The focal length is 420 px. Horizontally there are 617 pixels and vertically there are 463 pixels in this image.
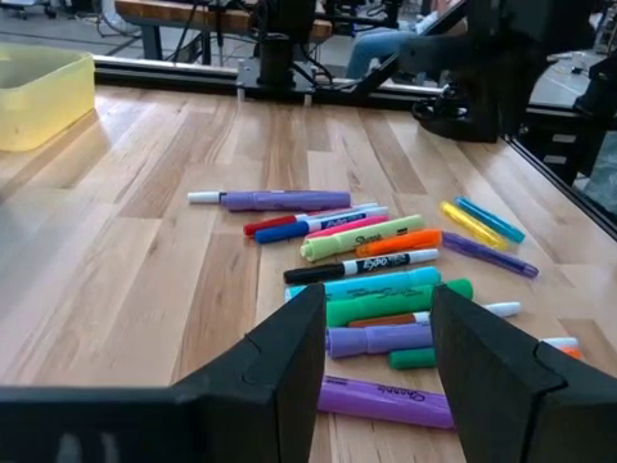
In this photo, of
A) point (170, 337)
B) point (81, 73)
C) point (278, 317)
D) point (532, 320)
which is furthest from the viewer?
point (81, 73)

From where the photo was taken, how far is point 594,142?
783mm

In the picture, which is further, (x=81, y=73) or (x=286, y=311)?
(x=81, y=73)

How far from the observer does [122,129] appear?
554 millimetres

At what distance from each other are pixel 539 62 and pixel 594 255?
19.3 centimetres

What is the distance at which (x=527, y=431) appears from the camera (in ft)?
0.195

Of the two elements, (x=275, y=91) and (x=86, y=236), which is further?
(x=275, y=91)

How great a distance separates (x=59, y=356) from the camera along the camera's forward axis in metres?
0.258

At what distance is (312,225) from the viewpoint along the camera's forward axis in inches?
14.90

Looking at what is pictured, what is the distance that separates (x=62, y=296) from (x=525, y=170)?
1.790 ft

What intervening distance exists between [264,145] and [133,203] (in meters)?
0.197

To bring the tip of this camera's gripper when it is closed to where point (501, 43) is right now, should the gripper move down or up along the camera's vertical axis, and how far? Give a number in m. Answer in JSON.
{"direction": "up", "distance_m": 0.189}

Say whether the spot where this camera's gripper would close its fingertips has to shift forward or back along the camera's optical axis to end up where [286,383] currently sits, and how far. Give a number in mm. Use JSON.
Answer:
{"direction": "back", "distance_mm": 47}

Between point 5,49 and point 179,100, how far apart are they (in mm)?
219

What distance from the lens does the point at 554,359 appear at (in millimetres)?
64

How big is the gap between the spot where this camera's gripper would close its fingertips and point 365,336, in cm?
16.5

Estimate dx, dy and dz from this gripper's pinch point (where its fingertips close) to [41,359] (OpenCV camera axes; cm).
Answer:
(-17.5, 5.5, 14.8)

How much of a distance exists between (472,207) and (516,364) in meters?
0.395

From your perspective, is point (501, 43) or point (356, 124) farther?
point (356, 124)

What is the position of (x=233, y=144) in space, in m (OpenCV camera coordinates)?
(-0.094, -0.110, 0.543)

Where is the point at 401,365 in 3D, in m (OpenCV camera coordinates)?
(0.059, 0.084, 0.256)

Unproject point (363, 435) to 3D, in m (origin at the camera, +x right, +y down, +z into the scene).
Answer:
(0.030, 0.111, 0.224)

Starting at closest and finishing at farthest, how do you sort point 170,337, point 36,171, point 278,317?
1. point 278,317
2. point 170,337
3. point 36,171

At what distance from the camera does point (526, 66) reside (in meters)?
0.356

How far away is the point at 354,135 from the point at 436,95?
264 mm

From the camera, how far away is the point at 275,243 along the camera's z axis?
0.367 metres

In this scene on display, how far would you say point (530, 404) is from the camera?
0.058m
